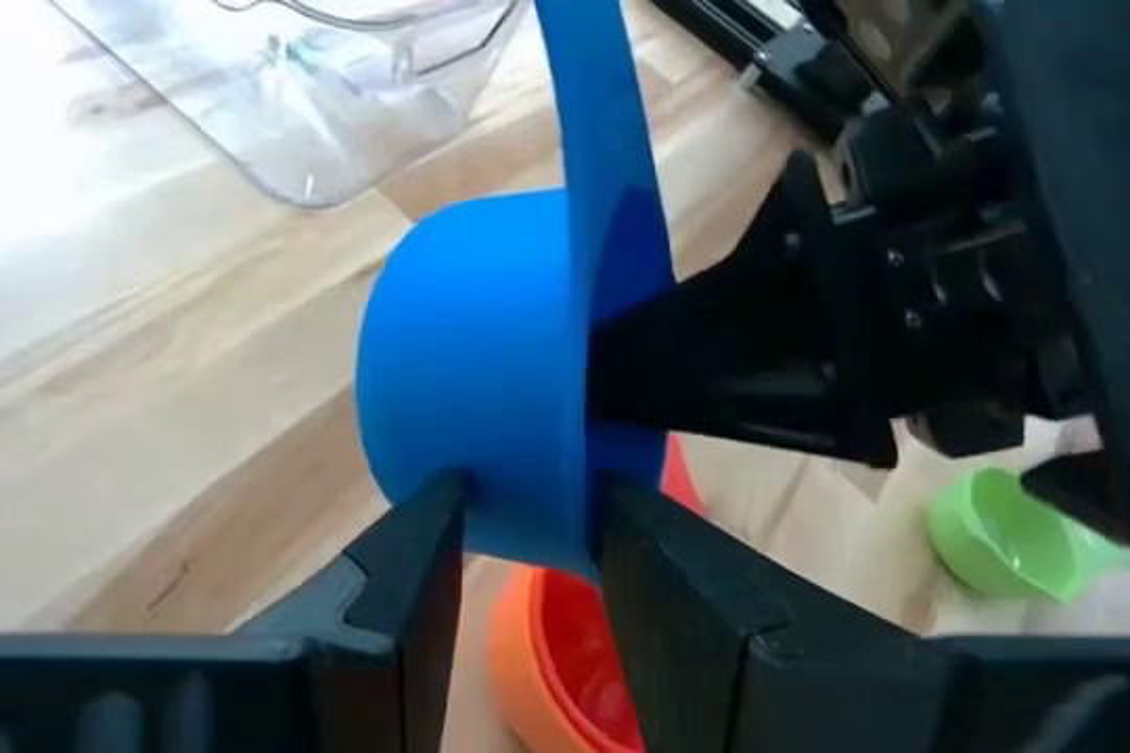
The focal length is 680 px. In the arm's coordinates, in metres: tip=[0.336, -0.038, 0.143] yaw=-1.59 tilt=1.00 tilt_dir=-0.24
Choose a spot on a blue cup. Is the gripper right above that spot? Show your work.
Blue cup: pixel (480, 408)
Going straight down, the gripper lands at: (535, 500)
Error right in the image ≈ -0.011 m
Error up in the image ≈ 0.012 m
Image right, in the arm's axes = (cos(yaw), sin(yaw)) = (cos(-1.59), sin(-1.59)) = (-0.019, -1.000)
Image up, in the arm's axes = (-sin(yaw), cos(yaw)) = (1.000, -0.019)
Move = error right × image right + error up × image up = -0.011 × (-0.019, -1.000) + 0.012 × (1.000, -0.019) = (0.012, 0.011) m
New position = tip + move = (0.336, -0.038) + (0.012, 0.011) = (0.348, -0.027) m
Length of the move = √(0.012² + 0.011²) = 0.016 m
Lined up (within 0.02 m)? 0.016 < 0.02, so yes
